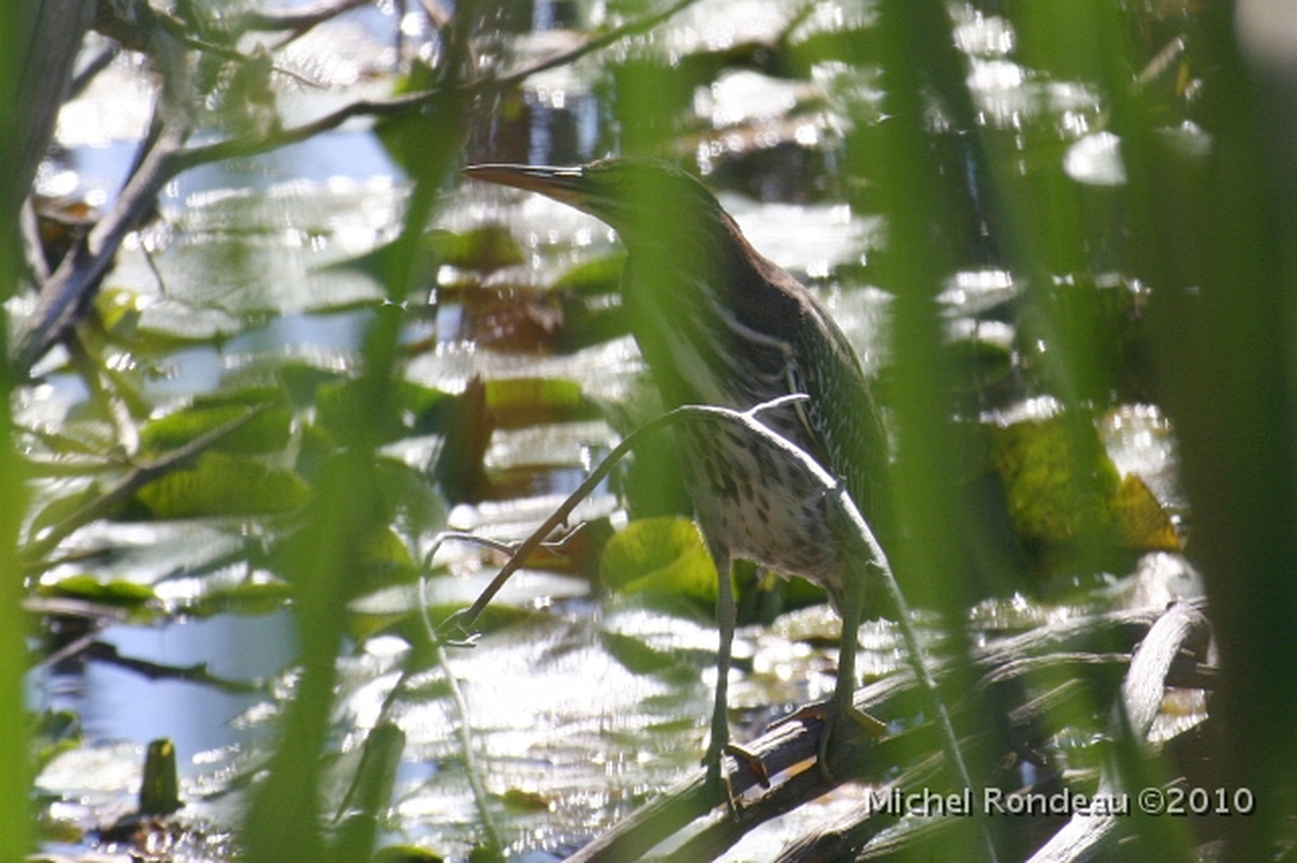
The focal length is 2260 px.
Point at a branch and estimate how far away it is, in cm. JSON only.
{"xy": [600, 477], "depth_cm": 99.5}
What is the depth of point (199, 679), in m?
0.839
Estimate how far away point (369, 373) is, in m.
0.820
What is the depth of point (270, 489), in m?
0.835
